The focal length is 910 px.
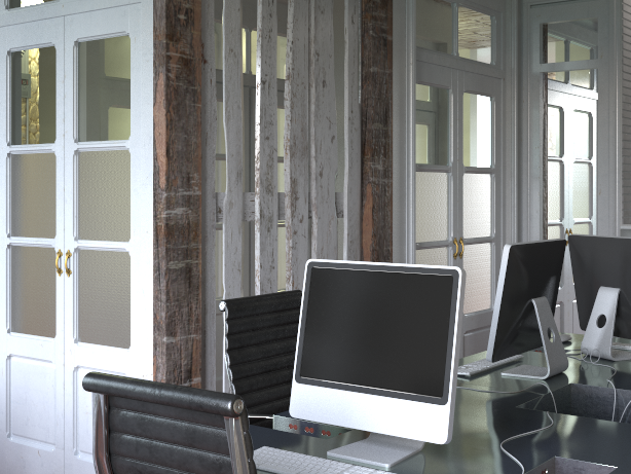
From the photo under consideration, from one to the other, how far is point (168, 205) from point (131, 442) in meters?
1.52

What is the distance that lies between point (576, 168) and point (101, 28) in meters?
3.72

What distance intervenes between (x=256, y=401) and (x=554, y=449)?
1.19 m

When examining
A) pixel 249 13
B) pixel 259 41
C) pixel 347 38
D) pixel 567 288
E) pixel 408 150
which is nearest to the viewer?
pixel 259 41

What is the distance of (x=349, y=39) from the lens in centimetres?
423

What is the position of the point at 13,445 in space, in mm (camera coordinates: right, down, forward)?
(-1406, 973, 4456)

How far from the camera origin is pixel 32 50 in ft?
14.1

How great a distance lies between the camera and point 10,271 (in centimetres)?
446

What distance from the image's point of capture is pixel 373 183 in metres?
4.34

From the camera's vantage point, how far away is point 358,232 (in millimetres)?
4331

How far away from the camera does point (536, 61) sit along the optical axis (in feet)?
17.9

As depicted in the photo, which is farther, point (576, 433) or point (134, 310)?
point (134, 310)

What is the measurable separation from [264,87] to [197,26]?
1.51ft

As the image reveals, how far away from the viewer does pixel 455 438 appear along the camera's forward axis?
8.06ft

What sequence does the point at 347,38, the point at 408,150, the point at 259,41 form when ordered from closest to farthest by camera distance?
the point at 259,41 → the point at 347,38 → the point at 408,150

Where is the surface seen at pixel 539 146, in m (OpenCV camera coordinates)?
(1.37, -0.55, 5.49)

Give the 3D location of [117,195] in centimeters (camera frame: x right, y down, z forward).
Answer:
(-84, -18, 396)

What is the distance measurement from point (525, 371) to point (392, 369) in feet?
3.93

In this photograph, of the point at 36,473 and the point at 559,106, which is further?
the point at 559,106

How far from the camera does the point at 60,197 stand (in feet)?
13.7

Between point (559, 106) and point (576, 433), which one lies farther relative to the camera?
point (559, 106)

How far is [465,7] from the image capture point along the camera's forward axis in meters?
5.10

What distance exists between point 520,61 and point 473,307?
5.14ft
